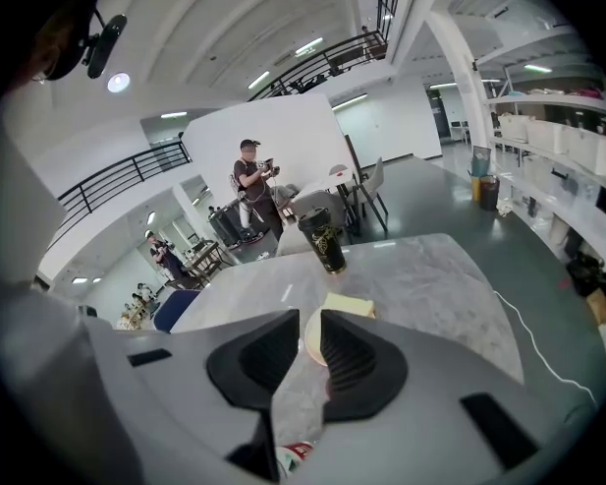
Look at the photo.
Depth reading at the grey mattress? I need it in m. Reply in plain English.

I can't see the grey mattress here.

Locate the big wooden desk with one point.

I can't tell, because I don't see any big wooden desk.

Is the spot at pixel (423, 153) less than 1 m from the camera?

nope

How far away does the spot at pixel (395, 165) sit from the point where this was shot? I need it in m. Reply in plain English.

Looking through the camera, the spot at pixel (395, 165) is about 3.55 m away.

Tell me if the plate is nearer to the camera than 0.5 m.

yep

